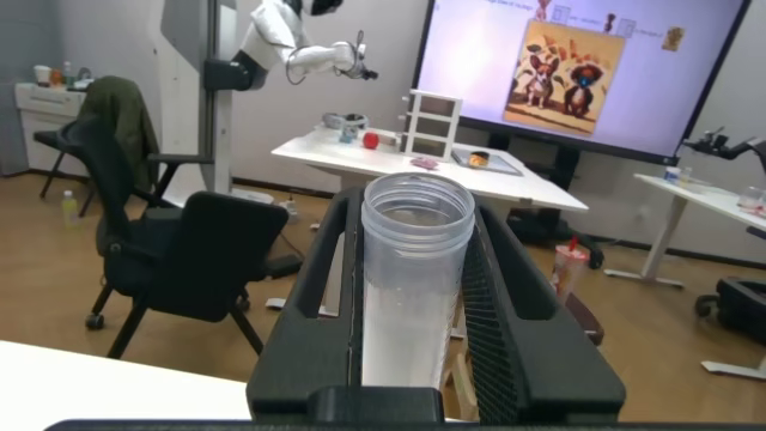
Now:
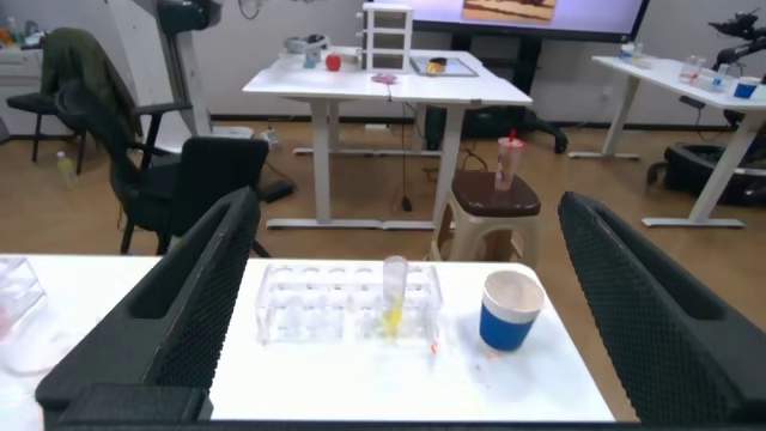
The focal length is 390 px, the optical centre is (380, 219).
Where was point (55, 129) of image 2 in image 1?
[75, 169]
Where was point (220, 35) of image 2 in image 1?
[261, 99]
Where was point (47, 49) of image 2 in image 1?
[90, 93]
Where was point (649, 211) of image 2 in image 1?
[705, 351]
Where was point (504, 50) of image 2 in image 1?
[541, 156]
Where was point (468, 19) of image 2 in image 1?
[509, 121]
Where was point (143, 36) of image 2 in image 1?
[182, 88]
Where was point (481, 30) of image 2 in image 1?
[521, 133]
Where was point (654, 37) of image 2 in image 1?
[699, 165]
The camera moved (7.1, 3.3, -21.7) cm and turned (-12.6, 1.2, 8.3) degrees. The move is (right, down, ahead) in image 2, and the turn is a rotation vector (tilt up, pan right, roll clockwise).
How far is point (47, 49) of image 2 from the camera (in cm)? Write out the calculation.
In image 1: (90, 93)
Lens distortion: small
Without the rotation = (90, 93) rotated by (12.6, -1.2, -8.3) degrees = (26, 37)
Parallax in x = 26 − 47 = -21 px
Pixels from centre = 26 − 380 = -354 px
Depth = (focal length × move right − pixels from centre × move ahead) / parallax = (390 × 7.1 − (-354) × (-21.7)) / (-21) = (2769 − 7681.8) / (-21) = -4912.8 / (-21) = 233.9 cm
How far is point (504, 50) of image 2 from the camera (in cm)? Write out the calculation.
In image 1: (541, 156)
Lens distortion: small
Without the rotation = (541, 156) rotated by (12.6, -1.2, -8.3) degrees = (524, 40)
Parallax in x = 524 − 504 = 20 px
Pixels from centre = 524 − 380 = 144 px
Depth = (focal length × move right − pixels from centre × move ahead) / parallax = (390 × 7.1 − 144 × (-21.7)) / 20 = (2769 − (-3124.8)) / 20 = 5893.8 / 20 = 294.7 cm
